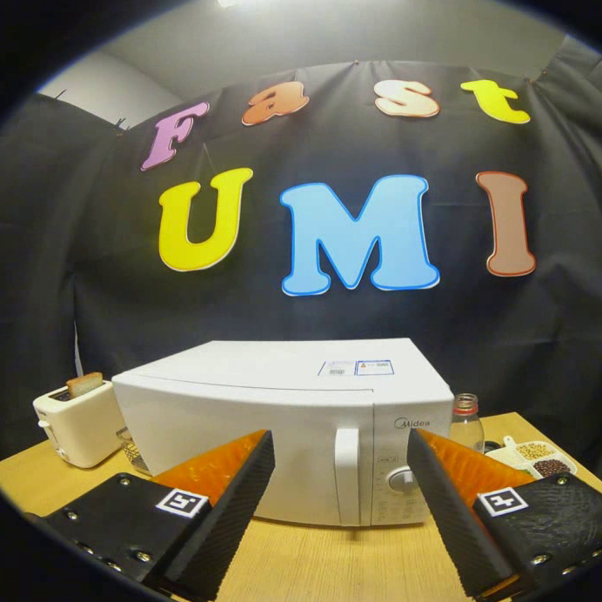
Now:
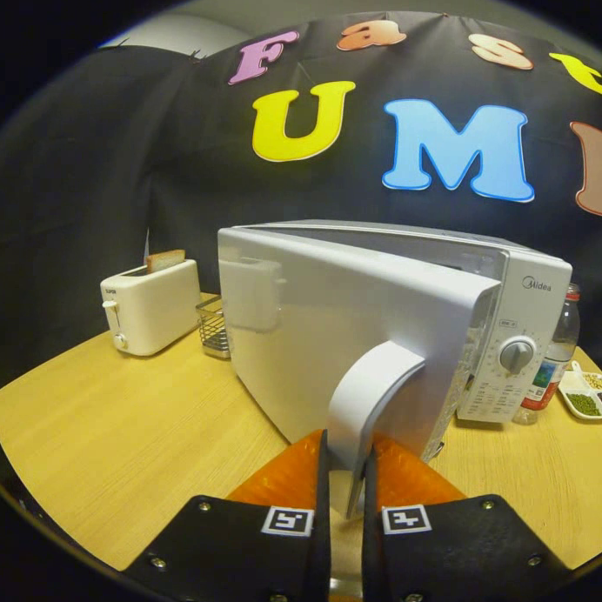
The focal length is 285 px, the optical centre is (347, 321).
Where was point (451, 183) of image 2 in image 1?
[350, 282]
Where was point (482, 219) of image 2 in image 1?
[388, 313]
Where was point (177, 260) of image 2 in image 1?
[96, 383]
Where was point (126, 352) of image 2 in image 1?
[69, 463]
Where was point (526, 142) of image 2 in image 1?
[428, 214]
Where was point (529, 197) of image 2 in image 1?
[434, 281]
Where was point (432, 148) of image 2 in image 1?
[329, 242]
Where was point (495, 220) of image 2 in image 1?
[402, 311]
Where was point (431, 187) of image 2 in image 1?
[331, 289]
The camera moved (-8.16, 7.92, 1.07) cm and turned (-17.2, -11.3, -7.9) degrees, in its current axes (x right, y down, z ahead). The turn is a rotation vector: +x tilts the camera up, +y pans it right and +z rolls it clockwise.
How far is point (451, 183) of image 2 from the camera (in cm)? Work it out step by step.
Same point in image 1: (350, 282)
Lens distortion: too large to triangulate
Depth by eye: about 52.8 cm
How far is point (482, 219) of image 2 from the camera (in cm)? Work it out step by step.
Same point in image 1: (388, 313)
Lens distortion: too large to triangulate
Depth by eye: about 53.6 cm
